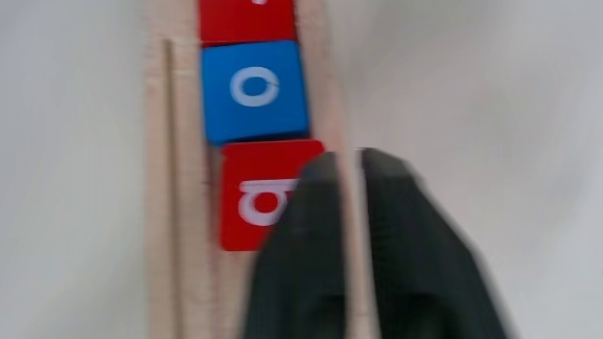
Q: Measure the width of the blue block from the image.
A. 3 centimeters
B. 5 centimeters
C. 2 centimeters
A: A
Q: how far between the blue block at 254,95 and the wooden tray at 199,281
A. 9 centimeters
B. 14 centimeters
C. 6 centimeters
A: C
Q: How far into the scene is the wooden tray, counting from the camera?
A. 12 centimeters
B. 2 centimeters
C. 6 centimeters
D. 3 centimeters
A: A
